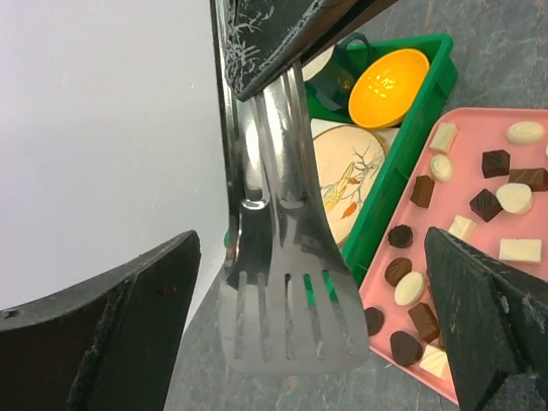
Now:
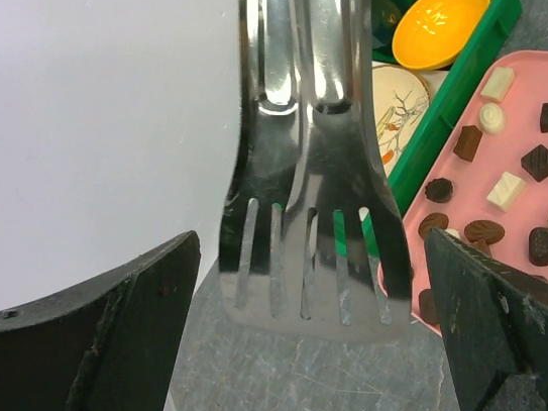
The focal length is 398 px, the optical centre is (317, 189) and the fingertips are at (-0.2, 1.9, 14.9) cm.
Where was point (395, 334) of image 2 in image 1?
[360, 361]
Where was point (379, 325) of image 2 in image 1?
[347, 355]
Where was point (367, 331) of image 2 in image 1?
[338, 362]
